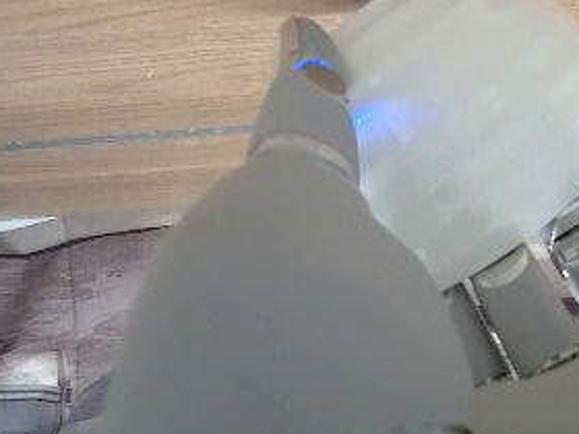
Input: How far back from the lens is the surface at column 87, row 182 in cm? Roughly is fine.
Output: 63 centimetres
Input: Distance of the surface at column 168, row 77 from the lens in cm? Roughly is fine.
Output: 37 centimetres
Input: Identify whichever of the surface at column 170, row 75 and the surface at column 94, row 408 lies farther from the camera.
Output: the surface at column 94, row 408
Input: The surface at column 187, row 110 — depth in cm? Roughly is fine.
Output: 42 centimetres
